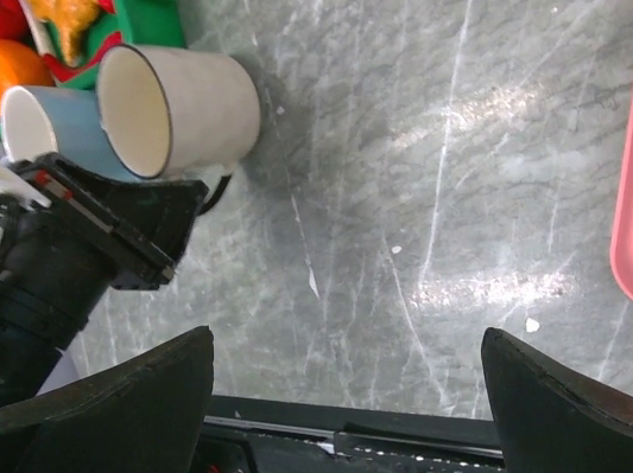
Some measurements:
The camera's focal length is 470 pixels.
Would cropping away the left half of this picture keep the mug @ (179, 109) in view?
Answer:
No.
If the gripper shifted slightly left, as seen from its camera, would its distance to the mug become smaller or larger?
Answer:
Smaller.
